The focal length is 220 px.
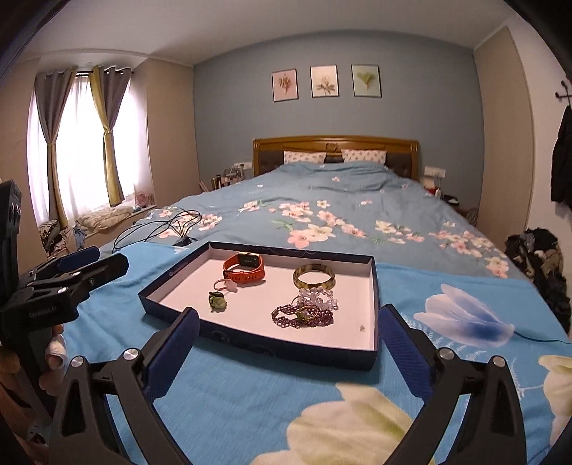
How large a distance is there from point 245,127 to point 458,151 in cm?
244.5

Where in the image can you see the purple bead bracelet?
[302, 315]

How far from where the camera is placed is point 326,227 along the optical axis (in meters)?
0.671

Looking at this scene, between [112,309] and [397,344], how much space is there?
0.368m

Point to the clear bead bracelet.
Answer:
[316, 297]

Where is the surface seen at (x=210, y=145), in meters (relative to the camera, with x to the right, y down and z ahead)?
(-1.022, -1.367, 2.571)

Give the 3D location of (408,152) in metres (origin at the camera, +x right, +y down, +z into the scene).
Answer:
(1.195, -0.941, 1.787)

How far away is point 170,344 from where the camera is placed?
0.249 feet

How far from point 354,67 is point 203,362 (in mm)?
2589

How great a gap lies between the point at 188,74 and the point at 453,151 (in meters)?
3.419

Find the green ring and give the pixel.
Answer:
[217, 300]

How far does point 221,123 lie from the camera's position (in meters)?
2.389

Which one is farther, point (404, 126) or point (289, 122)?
point (289, 122)

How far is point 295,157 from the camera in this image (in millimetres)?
2088

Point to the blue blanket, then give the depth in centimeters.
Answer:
[250,393], 16.1 centimeters

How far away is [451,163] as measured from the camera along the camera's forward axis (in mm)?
1710

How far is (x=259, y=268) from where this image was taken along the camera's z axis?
330 mm

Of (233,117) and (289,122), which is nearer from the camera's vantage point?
(289,122)

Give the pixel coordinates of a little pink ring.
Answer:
[226,284]

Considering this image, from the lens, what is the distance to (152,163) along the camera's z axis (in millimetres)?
2020

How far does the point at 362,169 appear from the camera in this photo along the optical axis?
5.699 feet

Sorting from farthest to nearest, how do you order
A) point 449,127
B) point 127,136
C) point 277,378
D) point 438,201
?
1. point 127,136
2. point 449,127
3. point 438,201
4. point 277,378

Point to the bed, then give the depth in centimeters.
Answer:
(340,200), 105.3 centimeters
